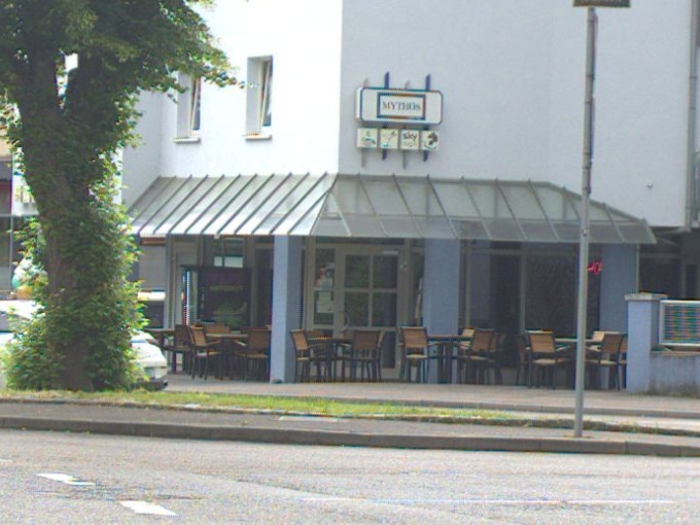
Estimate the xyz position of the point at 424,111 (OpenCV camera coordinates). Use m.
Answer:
(1.20, -2.40, 56.71)

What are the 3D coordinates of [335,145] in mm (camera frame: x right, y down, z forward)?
(-242, -1901, 57569)

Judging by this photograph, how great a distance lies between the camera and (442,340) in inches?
2177

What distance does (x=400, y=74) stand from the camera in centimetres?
5667

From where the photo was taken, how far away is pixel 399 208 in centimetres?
5651

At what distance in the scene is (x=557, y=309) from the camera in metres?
60.4

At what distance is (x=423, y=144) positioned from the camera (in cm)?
5680

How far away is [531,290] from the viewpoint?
2595 inches

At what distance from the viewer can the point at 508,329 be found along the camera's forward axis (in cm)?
5546

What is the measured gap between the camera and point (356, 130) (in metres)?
56.9

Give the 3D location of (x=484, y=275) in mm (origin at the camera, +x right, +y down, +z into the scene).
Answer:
(2196, 202, 57510)

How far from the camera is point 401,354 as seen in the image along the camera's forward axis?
57506 millimetres
